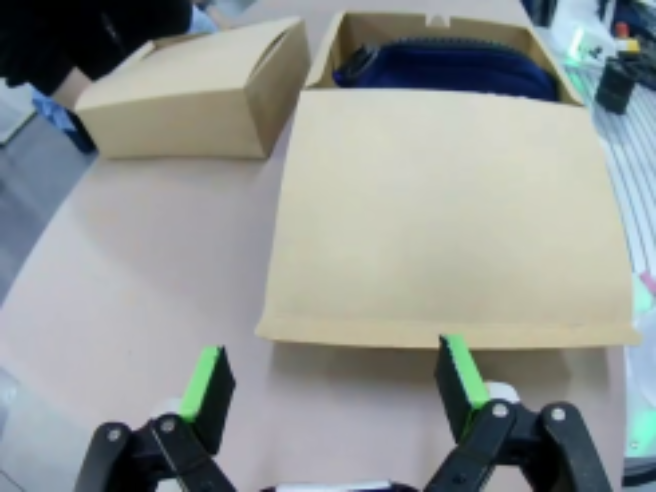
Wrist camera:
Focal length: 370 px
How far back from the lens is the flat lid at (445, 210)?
21.5 centimeters.
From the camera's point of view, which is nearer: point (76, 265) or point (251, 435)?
Point (251, 435).
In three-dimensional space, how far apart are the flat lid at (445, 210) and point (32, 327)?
38.0 centimeters.
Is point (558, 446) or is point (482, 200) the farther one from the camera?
Point (482, 200).
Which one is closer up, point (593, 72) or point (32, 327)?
Point (32, 327).
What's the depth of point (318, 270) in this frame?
21.4 centimeters.
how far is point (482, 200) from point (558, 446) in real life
16.9 centimeters.
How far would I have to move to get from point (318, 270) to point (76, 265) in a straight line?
26.4 centimeters.
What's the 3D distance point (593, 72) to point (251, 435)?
98.7 centimeters.
